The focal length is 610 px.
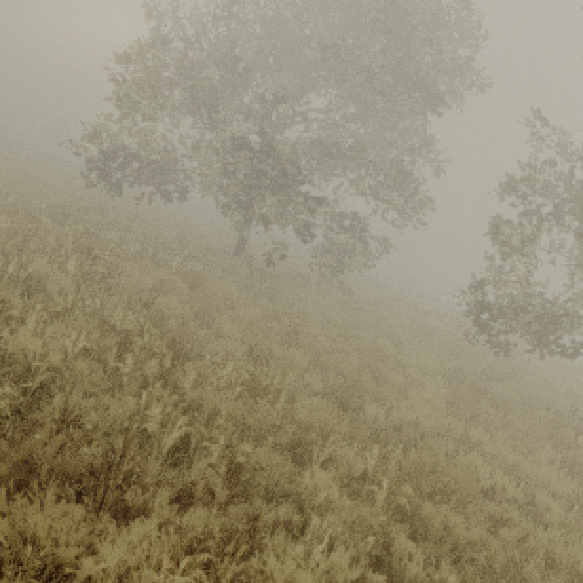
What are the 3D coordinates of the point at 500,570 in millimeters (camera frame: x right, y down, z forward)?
(1932, 2555, 5418)

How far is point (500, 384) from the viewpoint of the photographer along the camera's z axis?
13648 millimetres

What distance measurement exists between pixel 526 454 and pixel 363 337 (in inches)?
254

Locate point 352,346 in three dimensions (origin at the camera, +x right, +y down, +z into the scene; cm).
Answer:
(148, 125, 1402)

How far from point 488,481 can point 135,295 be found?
674cm

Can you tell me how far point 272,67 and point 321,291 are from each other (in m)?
8.96

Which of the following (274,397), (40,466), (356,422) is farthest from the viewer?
(356,422)

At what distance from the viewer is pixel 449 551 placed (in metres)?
5.88

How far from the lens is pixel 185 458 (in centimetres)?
613

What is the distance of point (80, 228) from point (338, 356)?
6.65m

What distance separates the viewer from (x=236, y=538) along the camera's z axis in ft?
13.2

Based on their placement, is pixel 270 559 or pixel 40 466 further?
pixel 40 466

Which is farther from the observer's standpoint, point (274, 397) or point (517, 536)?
point (274, 397)

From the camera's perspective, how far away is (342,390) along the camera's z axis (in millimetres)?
9199

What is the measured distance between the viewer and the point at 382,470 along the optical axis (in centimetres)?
625

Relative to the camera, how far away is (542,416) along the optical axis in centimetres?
1219

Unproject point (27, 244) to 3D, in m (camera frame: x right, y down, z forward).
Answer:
(-4.51, -0.88, 11.83)

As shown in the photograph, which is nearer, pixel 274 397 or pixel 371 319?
pixel 274 397

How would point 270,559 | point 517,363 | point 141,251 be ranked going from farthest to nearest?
point 517,363
point 141,251
point 270,559

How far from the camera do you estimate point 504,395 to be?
13.5 m

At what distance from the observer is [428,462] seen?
6589 millimetres

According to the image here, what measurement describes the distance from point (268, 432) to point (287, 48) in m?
17.2

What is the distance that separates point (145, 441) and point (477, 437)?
16.9 ft
